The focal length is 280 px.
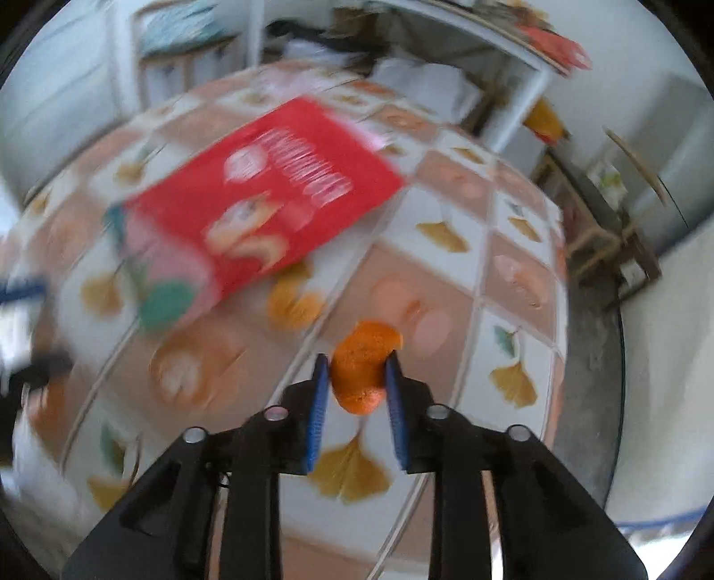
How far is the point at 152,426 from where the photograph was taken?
0.103m

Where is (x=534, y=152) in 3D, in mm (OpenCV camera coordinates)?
(1045, -819, 1164)

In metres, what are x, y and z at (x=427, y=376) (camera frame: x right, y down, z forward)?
(0.044, 0.050, 0.157)

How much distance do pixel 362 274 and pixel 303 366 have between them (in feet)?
0.241

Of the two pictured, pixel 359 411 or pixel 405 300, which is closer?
pixel 359 411

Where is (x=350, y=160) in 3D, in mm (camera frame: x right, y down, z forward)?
(-3, -99, 186)

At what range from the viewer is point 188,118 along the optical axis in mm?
229

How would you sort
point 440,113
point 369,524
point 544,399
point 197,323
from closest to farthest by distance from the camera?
point 369,524 < point 197,323 < point 544,399 < point 440,113

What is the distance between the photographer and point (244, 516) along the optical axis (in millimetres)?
38

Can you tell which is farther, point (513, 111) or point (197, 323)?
point (513, 111)

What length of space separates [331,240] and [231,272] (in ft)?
0.238

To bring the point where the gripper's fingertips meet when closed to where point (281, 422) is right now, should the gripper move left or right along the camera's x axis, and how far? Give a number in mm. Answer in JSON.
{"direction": "left", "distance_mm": 22}

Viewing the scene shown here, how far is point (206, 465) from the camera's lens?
5.4 cm

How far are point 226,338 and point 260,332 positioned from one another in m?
0.020

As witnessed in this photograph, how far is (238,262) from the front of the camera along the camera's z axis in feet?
0.507

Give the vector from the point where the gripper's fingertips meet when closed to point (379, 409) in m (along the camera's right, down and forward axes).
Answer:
(0.013, 0.027, 0.011)

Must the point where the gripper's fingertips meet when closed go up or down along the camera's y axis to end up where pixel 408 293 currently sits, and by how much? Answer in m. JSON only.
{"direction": "up", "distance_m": 0.037}

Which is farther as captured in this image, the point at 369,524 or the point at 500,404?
the point at 500,404

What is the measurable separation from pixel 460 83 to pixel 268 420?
1.472 meters

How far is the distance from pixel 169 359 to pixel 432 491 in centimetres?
16.5

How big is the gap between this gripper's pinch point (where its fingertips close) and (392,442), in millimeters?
48

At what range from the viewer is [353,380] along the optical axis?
10.9 centimetres

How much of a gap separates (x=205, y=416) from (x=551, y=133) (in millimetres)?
1976

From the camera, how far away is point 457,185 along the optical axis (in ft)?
0.885

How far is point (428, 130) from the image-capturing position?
12.95 inches

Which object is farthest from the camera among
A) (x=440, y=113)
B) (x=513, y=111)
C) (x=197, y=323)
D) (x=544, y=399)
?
(x=440, y=113)

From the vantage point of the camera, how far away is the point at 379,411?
0.140 metres
